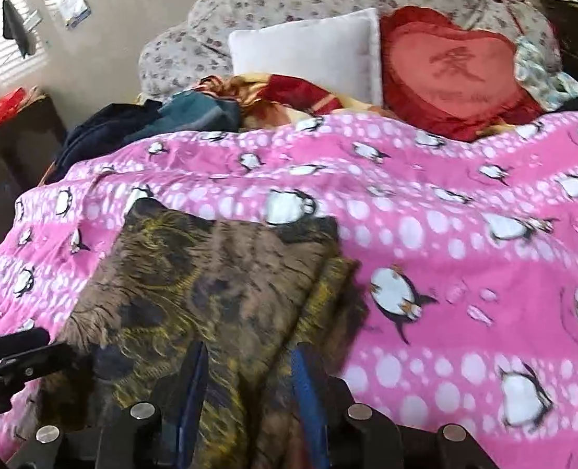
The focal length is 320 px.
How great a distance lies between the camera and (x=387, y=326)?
0.22 meters

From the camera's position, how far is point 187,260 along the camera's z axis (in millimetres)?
245

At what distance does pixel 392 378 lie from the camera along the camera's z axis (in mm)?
186

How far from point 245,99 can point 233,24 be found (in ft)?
1.04

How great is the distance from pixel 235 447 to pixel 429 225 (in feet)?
0.64

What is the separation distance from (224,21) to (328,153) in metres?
0.67

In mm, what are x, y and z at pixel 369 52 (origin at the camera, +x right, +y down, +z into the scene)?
(202, -435, 662)

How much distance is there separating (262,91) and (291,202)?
47.6cm

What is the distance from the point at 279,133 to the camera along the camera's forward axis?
1.646 ft

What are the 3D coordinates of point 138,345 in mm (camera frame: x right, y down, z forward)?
(-104, 76, 195)

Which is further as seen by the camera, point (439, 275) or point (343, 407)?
point (439, 275)

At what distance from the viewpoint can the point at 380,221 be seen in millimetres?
239

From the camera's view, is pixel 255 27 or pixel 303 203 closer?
pixel 303 203

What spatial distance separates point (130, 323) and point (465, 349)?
0.780 feet

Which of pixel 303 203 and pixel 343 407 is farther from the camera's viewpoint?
pixel 303 203

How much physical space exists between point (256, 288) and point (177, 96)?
2.476 feet

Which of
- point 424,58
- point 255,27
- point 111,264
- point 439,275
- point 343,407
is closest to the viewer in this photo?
point 343,407

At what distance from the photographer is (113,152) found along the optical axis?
600 mm

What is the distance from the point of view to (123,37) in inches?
44.41

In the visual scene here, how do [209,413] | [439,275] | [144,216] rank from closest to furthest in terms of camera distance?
1. [209,413]
2. [439,275]
3. [144,216]

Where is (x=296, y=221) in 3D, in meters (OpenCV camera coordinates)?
(0.006, -0.010, 0.256)

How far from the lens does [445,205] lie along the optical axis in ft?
0.78

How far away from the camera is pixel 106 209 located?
1.167 ft
